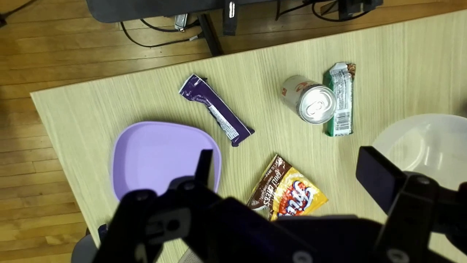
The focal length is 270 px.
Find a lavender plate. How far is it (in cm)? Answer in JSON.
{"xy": [157, 157], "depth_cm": 48.3}
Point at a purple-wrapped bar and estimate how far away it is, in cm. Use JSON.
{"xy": [218, 110], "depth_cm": 43.9}
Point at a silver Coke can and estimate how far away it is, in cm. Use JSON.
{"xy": [316, 103], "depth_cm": 36.7}
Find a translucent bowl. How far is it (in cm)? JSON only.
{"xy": [419, 142], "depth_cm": 51.4}
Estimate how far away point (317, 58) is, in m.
0.451
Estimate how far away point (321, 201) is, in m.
0.500
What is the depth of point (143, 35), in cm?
109.4
